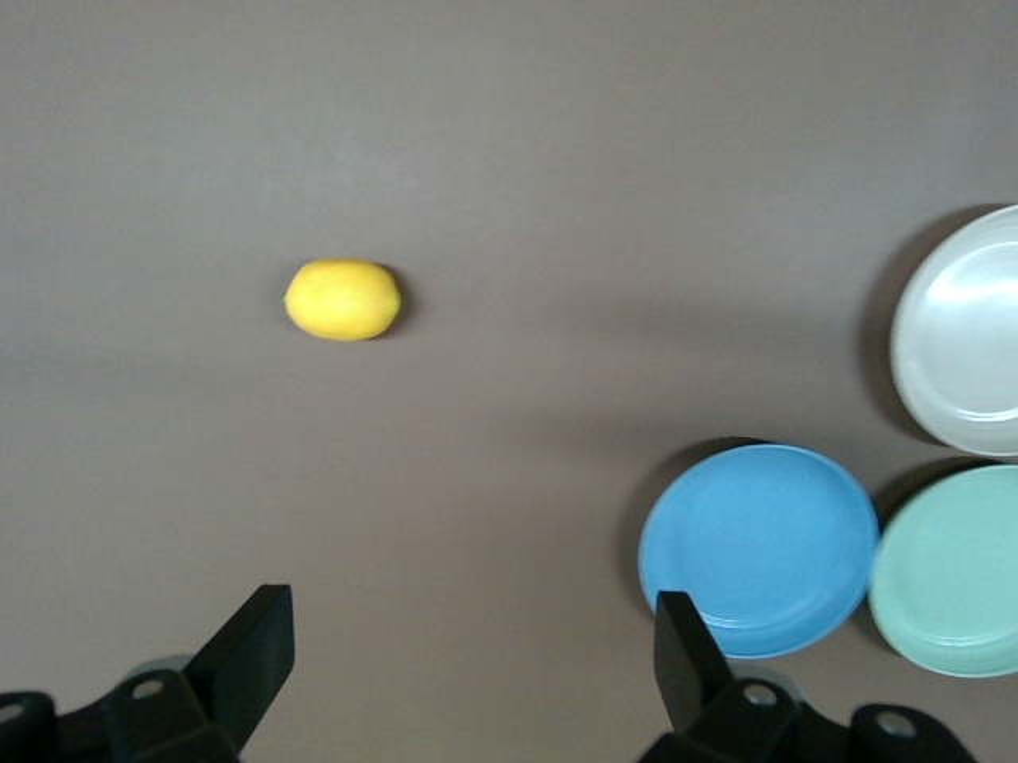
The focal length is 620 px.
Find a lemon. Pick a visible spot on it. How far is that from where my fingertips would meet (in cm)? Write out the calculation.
Where the fingertips would meet: at (475, 621), depth ≈ 16.4 cm
Lemon: at (344, 301), depth ≈ 45.2 cm
Ahead = object depth - fingertip depth = 45.2 - 16.4 = 28.8 cm
Right of the fingertips ≈ -11.4 cm
Down from the fingertips ≈ -12.6 cm
Distance = √(ahead² + right² + down²) = √(28.8² + (-11.4)² + (-12.6)²) = 33.4 cm
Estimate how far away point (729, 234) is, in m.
0.488
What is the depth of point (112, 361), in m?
0.518
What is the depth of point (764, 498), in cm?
52.8
